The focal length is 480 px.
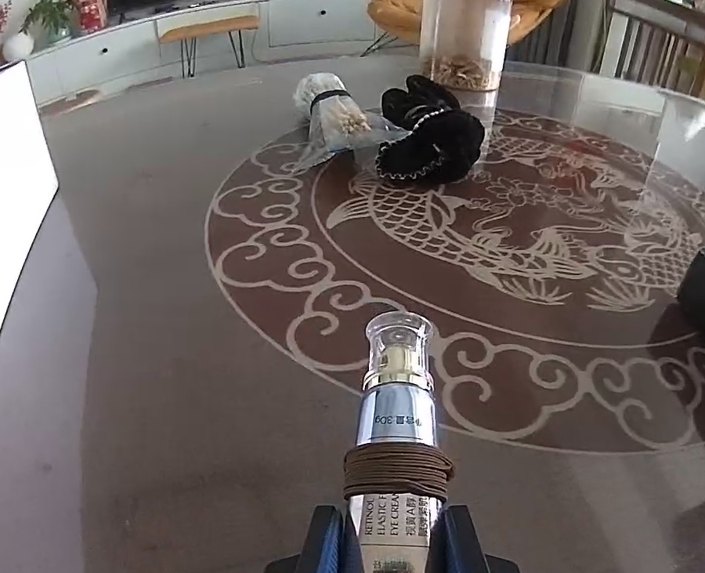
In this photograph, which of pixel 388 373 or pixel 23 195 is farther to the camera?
pixel 23 195

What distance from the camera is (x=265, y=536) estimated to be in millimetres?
118

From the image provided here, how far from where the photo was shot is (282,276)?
0.204m

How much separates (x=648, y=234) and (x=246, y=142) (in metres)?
0.265

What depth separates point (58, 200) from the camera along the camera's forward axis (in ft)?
0.927

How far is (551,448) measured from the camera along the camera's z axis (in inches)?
5.45

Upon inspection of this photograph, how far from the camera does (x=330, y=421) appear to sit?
0.148m

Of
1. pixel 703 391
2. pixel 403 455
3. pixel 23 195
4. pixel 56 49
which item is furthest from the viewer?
pixel 56 49

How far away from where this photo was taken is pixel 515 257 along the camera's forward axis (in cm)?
21.8

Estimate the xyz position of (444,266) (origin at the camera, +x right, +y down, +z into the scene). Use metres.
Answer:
(0.040, -0.009, 0.209)

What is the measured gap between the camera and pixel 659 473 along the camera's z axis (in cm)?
12.9

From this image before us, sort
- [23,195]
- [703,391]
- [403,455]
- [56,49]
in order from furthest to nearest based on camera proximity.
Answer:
1. [56,49]
2. [23,195]
3. [703,391]
4. [403,455]

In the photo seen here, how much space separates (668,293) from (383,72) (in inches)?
14.58

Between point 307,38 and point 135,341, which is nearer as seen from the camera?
point 135,341

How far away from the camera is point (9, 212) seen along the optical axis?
0.210 m

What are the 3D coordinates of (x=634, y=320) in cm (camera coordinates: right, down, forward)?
(12.4, 0.9, 18.8)

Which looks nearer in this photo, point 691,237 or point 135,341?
point 135,341

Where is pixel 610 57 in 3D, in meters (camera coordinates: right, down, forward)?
(1.291, -1.301, 2.094)

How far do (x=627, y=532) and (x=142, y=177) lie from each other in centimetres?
32.0

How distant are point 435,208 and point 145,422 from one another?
17.4 cm

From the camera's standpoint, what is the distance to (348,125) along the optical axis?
0.896ft

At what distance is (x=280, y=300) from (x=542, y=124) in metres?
0.298

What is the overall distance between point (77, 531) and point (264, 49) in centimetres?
274.0
